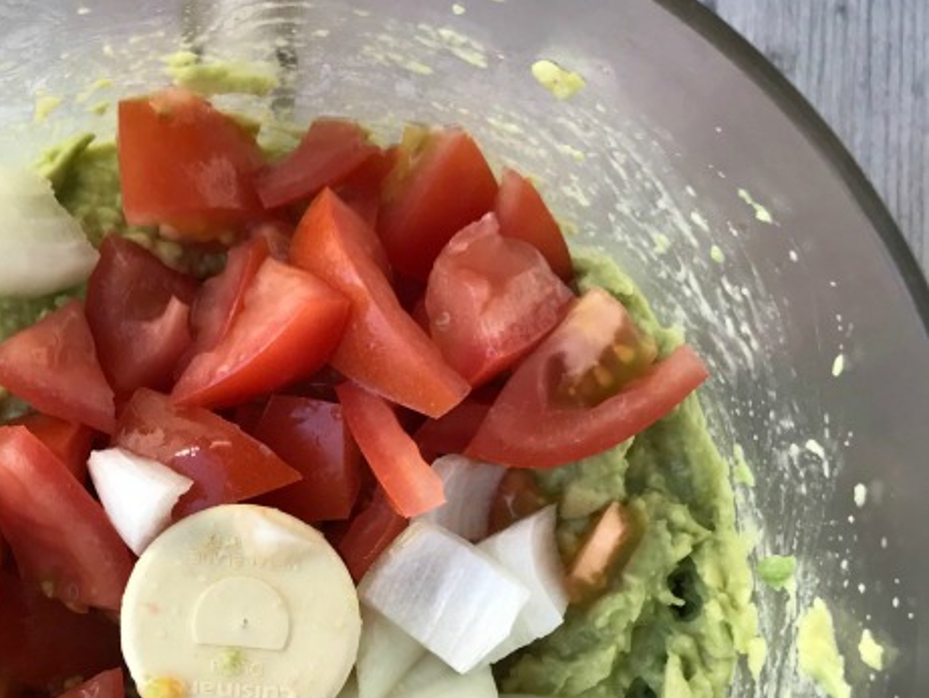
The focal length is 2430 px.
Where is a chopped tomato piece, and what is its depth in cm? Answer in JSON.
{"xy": [575, 382], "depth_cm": 40.9}
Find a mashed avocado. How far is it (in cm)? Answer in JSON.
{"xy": [595, 656], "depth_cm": 41.2}
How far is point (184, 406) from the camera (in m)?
0.413
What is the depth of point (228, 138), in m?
0.425
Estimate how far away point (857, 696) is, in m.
0.407
